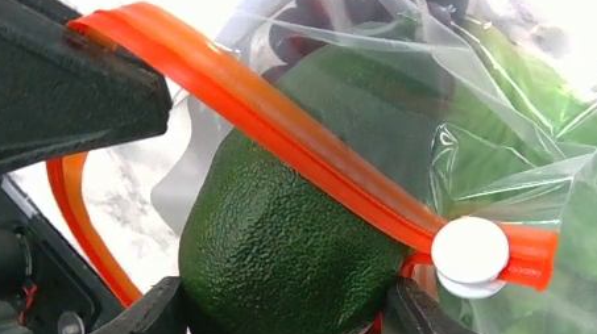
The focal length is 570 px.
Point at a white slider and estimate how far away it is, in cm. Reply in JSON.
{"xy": [471, 254], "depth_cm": 12.3}
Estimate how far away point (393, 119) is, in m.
0.132
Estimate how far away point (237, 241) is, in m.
0.123
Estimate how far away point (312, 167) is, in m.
0.117
